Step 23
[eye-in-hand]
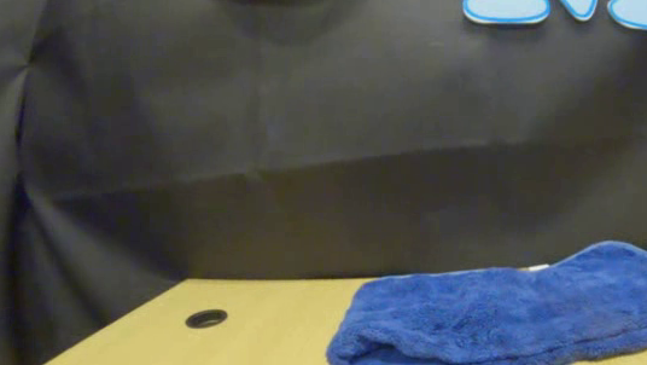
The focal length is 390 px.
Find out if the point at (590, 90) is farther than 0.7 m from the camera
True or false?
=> False
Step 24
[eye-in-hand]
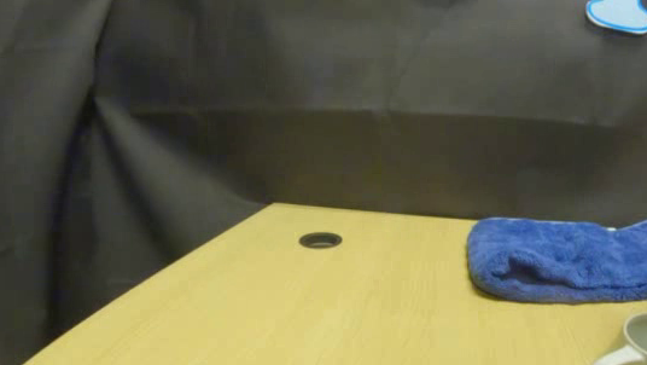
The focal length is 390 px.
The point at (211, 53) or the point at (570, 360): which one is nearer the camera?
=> The point at (570, 360)
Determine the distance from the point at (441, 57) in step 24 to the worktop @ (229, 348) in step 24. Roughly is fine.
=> 0.52 m
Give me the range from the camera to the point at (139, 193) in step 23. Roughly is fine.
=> 0.62 m
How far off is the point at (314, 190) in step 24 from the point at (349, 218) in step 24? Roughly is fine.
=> 0.09 m
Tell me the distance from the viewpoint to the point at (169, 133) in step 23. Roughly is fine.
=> 0.59 m
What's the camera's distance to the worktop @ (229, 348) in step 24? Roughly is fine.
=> 0.29 m
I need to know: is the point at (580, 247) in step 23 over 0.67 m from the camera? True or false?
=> False
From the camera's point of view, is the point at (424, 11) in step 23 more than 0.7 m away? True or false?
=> False
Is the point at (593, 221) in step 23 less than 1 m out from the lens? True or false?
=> True
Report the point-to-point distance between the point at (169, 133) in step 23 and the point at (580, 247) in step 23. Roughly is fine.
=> 0.66 m
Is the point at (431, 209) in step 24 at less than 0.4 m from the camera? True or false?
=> False
